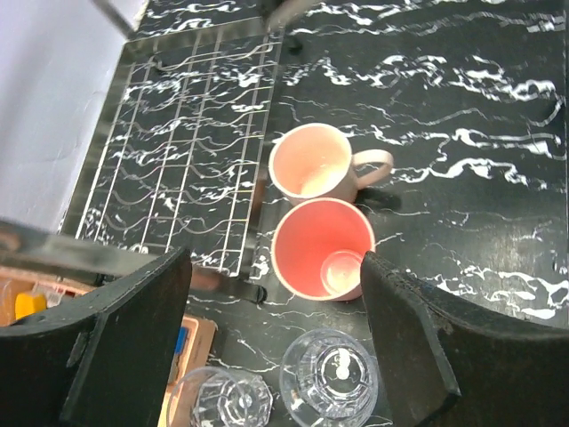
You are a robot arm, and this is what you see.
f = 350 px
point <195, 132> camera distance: 55.1 cm
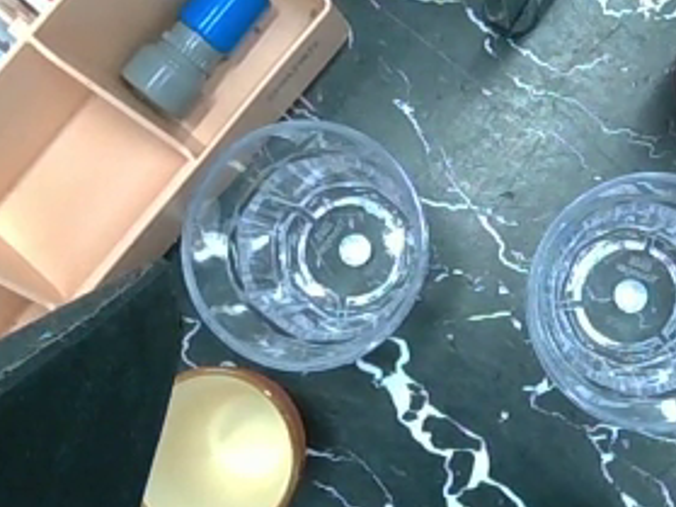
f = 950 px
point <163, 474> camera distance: 36.7 cm
